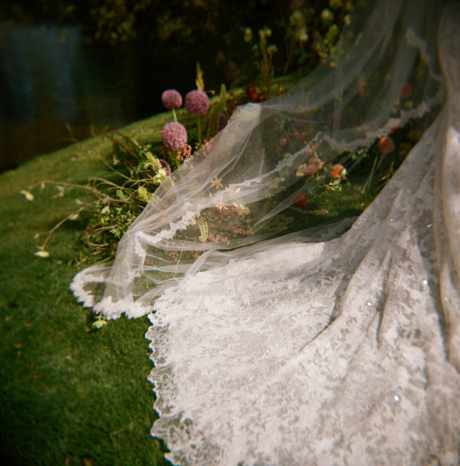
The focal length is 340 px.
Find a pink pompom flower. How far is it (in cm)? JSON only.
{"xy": [174, 135], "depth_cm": 110.5}
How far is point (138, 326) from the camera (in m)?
1.044
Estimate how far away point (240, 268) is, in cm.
108.1
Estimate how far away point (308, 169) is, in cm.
106.6
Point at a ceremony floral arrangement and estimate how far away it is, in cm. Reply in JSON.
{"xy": [200, 132], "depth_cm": 123.5}
